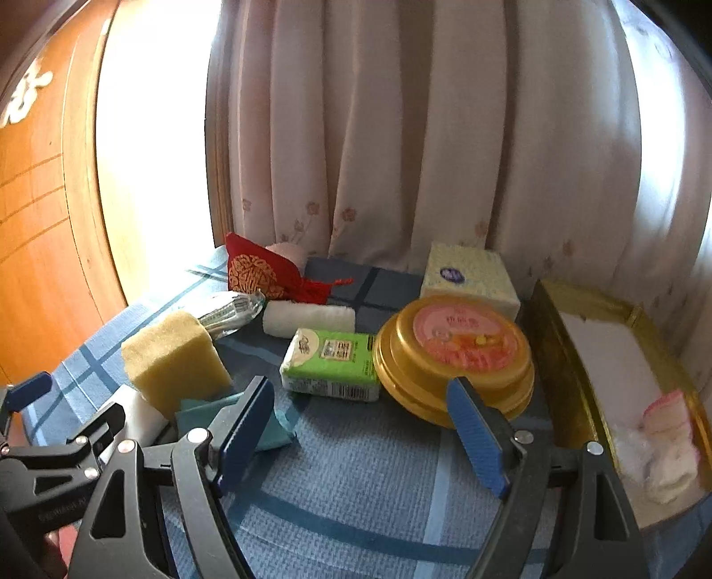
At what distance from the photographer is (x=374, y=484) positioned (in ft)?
0.440

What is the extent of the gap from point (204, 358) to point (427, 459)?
159mm

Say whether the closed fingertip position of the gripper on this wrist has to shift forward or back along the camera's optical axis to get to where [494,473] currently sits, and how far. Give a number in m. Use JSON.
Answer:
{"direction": "back", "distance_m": 0.068}

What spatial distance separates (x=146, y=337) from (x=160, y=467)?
0.411 ft

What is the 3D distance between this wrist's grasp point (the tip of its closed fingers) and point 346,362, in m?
0.054

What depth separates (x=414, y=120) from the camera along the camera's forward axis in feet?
0.837

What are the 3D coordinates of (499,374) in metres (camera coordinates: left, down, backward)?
(-0.082, 0.040, -0.143)

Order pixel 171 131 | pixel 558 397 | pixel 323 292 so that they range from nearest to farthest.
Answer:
pixel 558 397, pixel 323 292, pixel 171 131

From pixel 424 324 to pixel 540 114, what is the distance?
0.277m

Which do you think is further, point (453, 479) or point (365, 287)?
point (365, 287)

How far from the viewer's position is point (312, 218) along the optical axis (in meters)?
0.358

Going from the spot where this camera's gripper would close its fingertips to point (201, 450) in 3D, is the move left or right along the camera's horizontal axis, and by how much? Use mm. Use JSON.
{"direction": "left", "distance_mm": 48}

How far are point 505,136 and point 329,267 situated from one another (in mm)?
279

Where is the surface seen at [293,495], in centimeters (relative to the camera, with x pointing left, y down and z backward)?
(3.7, 10.6, -12.4)

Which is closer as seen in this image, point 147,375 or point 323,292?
point 147,375

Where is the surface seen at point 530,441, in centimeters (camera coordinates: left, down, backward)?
(-5.2, 4.1, -6.4)

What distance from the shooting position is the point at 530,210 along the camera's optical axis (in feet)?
0.891

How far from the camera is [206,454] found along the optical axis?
6.4 cm

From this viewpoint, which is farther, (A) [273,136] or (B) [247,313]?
(A) [273,136]

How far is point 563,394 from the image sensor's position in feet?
0.537

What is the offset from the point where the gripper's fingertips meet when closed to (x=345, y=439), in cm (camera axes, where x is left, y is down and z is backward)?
(1.0, 4.8, -3.1)

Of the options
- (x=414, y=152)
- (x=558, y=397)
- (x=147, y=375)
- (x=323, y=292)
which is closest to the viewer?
(x=147, y=375)

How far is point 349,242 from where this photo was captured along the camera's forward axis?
1.190 ft

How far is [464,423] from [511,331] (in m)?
0.117

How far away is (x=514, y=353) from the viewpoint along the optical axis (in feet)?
0.520

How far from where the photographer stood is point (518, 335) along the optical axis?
0.174m

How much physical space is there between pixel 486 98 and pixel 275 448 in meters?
0.369
